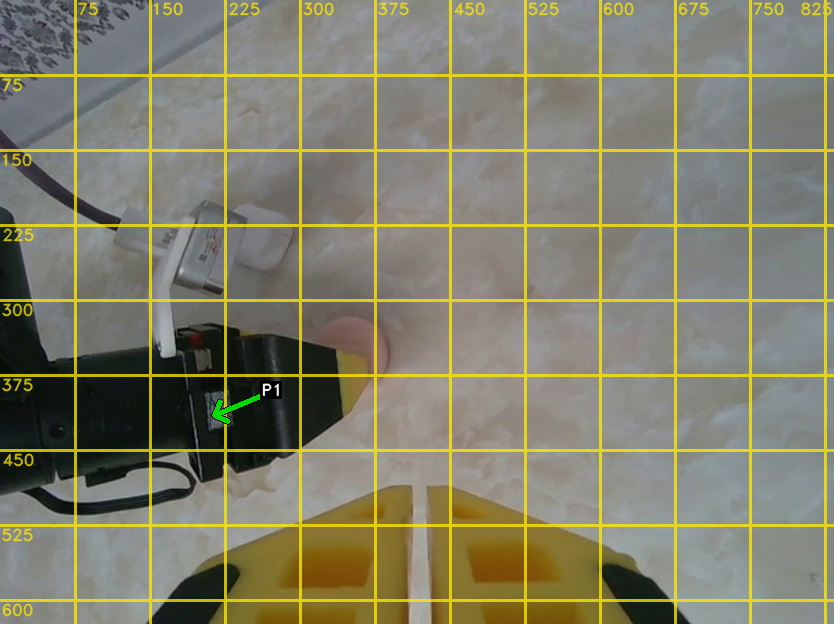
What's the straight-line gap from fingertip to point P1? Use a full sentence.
The gap from the gripper tips to point P1 is around 16.1 centimeters.

